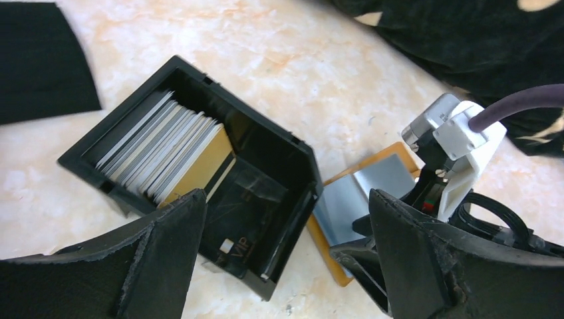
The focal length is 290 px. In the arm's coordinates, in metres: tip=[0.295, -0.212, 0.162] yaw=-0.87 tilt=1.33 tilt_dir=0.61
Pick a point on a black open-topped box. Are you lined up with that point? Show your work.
Black open-topped box: pixel (261, 204)
Where the gripper would land, going straight down: (234, 242)
Offset right in the image ≈ 0.024 m
Offset up in the image ≈ 0.040 m
Image right, in the arm's axes = (cos(yaw), sin(yaw)) = (cos(-0.87), sin(-0.87)) = (0.645, -0.764)
Image up, in the arm's axes = (-sin(yaw), cos(yaw)) = (0.764, 0.645)
Move = offset right * image right + offset up * image up = 0.024 * (0.645, -0.764) + 0.040 * (0.764, 0.645) = (0.046, 0.007) m
Goal = tip + move = (0.295, -0.212) + (0.046, 0.007) = (0.341, -0.205) m
Distance to move = sqrt(0.046^2 + 0.007^2) = 0.047 m
Lined up (within 0.02 m)? 0.047 >= 0.02, so no
